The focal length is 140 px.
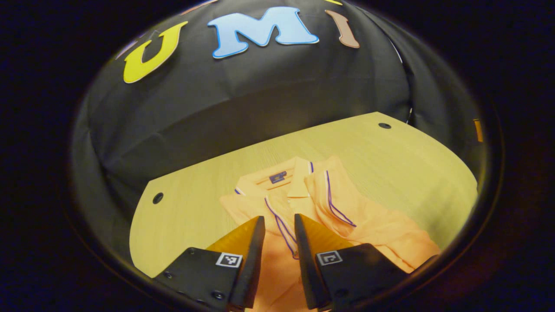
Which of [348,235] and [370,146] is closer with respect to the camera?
[348,235]

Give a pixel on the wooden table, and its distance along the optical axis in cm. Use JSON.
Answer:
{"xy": [390, 151], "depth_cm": 29.1}

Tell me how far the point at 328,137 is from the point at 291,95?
217 millimetres

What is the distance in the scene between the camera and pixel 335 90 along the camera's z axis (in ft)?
1.506

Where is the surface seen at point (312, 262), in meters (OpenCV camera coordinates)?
(0.022, 0.072, 0.060)

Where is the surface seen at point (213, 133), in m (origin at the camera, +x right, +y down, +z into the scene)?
(-0.229, -0.107, 0.456)

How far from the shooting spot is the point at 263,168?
358 millimetres

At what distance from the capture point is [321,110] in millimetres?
505

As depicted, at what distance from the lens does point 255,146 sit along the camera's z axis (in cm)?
47.5

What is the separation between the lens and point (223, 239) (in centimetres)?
8.7

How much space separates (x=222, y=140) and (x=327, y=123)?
413 millimetres

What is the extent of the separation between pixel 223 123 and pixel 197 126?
9.9cm

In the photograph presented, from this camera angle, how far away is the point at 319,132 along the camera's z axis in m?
0.461

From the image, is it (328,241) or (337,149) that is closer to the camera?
(328,241)

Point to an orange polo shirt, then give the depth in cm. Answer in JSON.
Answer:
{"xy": [377, 229], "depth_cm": 14.5}

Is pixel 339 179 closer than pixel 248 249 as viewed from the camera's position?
No

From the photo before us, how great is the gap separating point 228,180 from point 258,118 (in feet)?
0.880

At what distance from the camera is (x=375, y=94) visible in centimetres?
49.7

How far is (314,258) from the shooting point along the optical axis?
0.064 m
